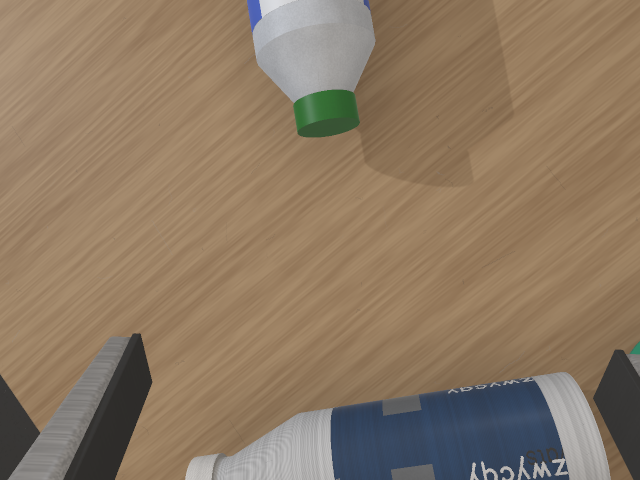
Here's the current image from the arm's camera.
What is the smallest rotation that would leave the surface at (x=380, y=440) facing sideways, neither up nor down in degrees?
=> 50
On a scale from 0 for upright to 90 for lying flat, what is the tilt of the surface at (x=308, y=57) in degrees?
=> 56
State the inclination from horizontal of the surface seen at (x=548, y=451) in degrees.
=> 12
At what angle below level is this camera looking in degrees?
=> 82
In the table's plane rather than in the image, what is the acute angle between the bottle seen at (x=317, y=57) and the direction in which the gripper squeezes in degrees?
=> 79
